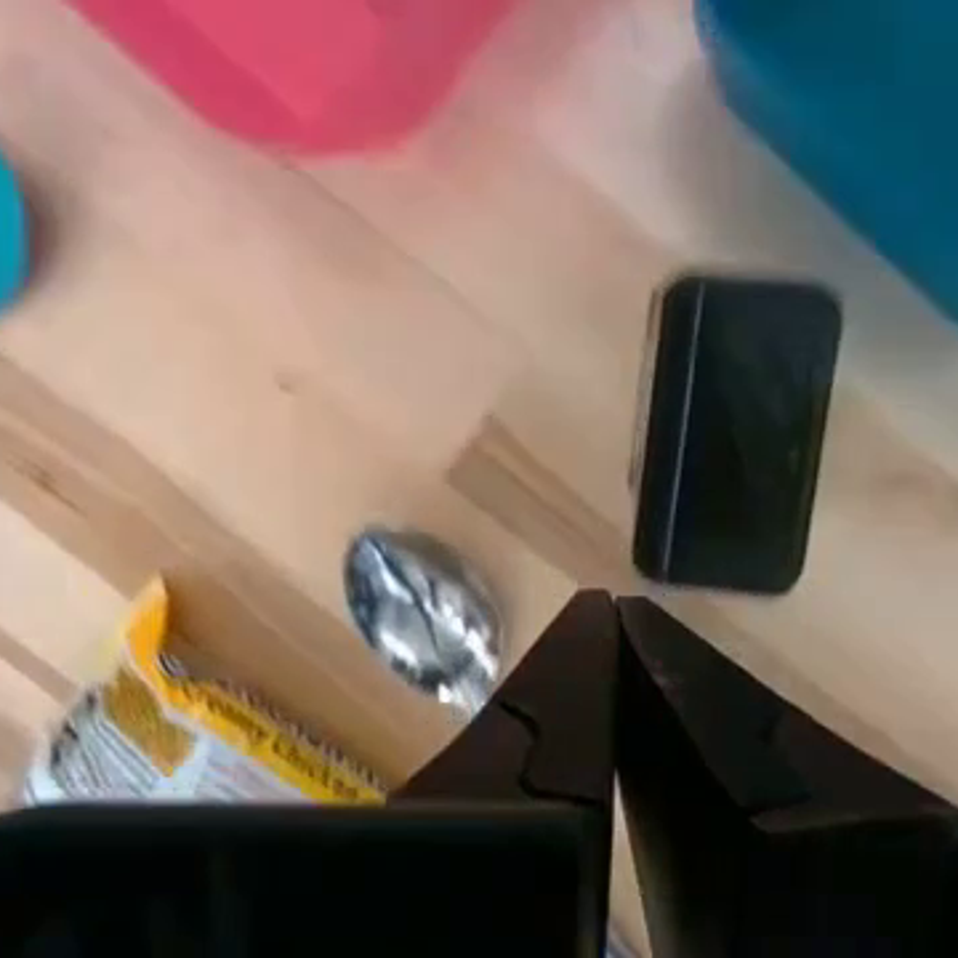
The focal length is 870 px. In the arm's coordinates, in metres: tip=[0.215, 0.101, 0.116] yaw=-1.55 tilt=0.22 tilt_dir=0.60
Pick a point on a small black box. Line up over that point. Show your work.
Small black box: pixel (741, 432)
Going straight down, the gripper lands at: (626, 532)
Error right in the image ≈ 0.019 m
Error up in the image ≈ 0.020 m
Image right, in the arm's axes = (cos(yaw), sin(yaw)) = (cos(-1.55), sin(-1.55)) = (0.021, -1.000)
Image up, in the arm's axes = (-sin(yaw), cos(yaw)) = (1.000, 0.021)
Move = error right × image right + error up × image up = 0.019 × (0.021, -1.000) + 0.020 × (1.000, 0.021) = (0.020, -0.019) m
Goal = tip + move = (0.215, 0.101) + (0.020, -0.019) = (0.235, 0.082) m
Length of the move = √(0.020² + (-0.019)²) = 0.028 m
Lined up before moving (within 0.02 m)? 0.028 ≥ 0.02, so no
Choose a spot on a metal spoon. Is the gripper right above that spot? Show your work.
Metal spoon: pixel (424, 610)
Going straight down, the gripper lands at: (626, 532)
Error right in the image ≈ -0.057 m
Error up in the image ≈ -0.040 m
Image right, in the arm's axes = (cos(yaw), sin(yaw)) = (cos(-1.55), sin(-1.55)) = (0.021, -1.000)
Image up, in the arm's axes = (-sin(yaw), cos(yaw)) = (1.000, 0.021)
Move = error right × image right + error up × image up = -0.057 × (0.021, -1.000) + (-0.040) × (1.000, 0.021) = (-0.041, 0.056) m
Goal = tip + move = (0.215, 0.101) + (-0.041, 0.056) = (0.174, 0.157) m
Length of the move = √((-0.041)² + 0.056²) = 0.069 m
Lined up (within 0.02 m)? 0.069 ≥ 0.02, so no
